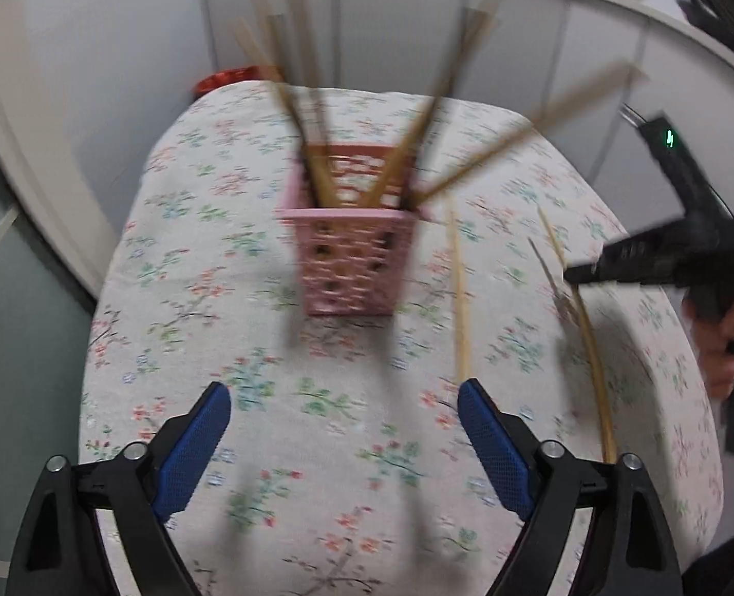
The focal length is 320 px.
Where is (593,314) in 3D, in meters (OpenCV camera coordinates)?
(0.214, 0.015, 0.242)

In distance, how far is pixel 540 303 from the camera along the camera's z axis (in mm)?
247

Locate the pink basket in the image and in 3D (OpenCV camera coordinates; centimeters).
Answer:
[351, 250], at (-0.9, -2.6, 17.3)

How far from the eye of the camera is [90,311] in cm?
22.4

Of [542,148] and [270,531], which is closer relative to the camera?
[270,531]

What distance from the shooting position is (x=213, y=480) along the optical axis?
0.505ft

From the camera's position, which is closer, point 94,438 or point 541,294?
point 94,438

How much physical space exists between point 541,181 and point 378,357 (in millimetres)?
335

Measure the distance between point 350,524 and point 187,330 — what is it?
7.06 inches

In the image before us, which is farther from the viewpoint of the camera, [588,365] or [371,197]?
[588,365]

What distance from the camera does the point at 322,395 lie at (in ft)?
0.64

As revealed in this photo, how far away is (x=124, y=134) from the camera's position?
1.242ft

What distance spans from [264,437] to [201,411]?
4.17 inches

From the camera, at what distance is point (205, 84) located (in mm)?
635

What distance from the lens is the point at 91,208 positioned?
0.684ft

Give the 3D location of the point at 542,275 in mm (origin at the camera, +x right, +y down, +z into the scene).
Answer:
(165, -21, 265)

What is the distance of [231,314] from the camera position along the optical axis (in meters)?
0.22

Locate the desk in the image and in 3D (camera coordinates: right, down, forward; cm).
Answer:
[258,527], at (-6.1, 13.4, 14.1)

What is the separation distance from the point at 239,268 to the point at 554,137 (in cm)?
121.5
